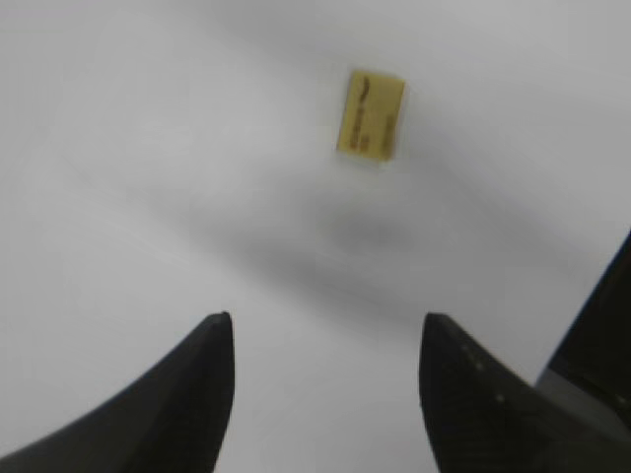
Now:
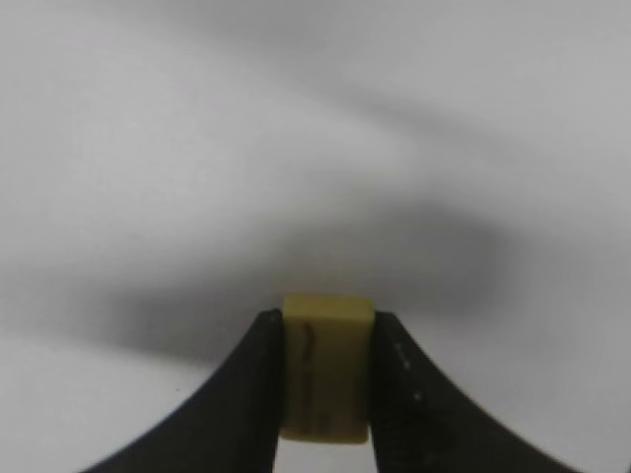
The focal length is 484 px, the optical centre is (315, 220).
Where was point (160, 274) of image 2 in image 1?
[313, 50]
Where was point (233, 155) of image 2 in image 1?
out of view
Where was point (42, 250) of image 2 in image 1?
[253, 14]
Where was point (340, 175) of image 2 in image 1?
[435, 18]
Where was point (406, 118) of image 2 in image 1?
out of view
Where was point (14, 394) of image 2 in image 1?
[202, 101]
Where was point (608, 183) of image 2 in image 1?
[590, 69]
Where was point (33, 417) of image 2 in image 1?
[208, 120]
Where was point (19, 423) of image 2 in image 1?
[198, 121]
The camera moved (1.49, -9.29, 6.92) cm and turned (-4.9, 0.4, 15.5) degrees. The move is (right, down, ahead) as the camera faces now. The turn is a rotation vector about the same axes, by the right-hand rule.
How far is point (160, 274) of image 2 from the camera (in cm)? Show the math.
Match in image 1: (313, 50)
Lens distortion: small
With the camera's turn undone = (313, 50) rotated by (4.9, -0.4, -15.5) degrees = (257, 10)
Disparity in y = 10 − 274 = -264 px
Pixels from centre = 10 − 220 = -210 px
Depth = (focal length × move down − pixels from centre × move ahead) / disparity = (484 × (-9.29) − (-210) × 6.92) / (-264) = (-4496.36 − (-1453.2)) / (-264) = -3043.16 / (-264) = 11.5 cm
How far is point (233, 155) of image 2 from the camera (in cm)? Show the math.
Match in image 1: out of view, so can't triangulate
Estimated depth ≈ 11.0 cm
